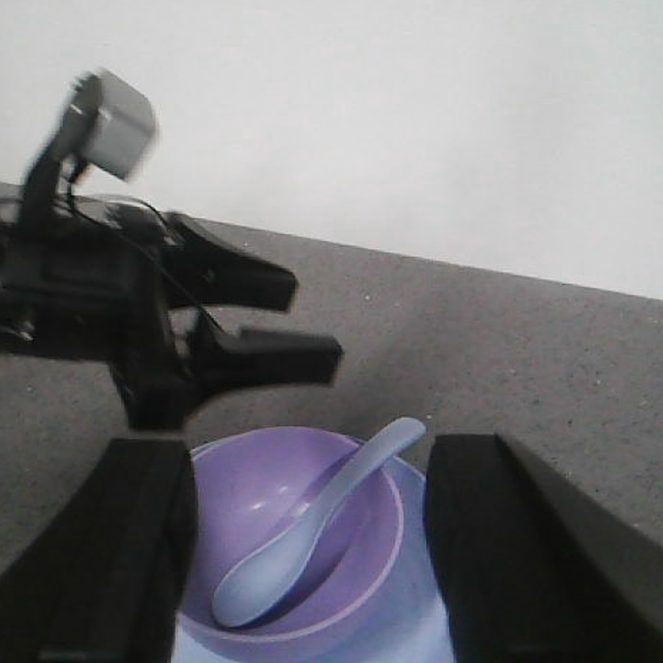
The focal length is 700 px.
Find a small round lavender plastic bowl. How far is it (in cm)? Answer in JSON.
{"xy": [270, 494], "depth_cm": 42.7}
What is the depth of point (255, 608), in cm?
37.0
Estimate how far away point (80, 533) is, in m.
0.09
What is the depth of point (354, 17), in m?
0.63
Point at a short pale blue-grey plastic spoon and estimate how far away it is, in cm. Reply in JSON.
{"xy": [308, 526], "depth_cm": 38.6}
